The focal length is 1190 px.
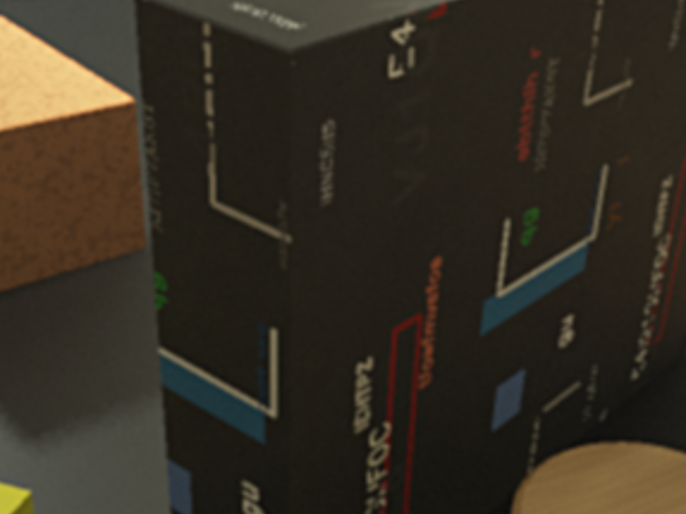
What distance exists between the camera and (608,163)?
427mm

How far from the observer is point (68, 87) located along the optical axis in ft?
1.993

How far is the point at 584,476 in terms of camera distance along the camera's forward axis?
31.6cm

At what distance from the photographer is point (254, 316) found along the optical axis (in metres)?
0.326

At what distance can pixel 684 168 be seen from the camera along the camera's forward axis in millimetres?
483

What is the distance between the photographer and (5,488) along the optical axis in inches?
16.86
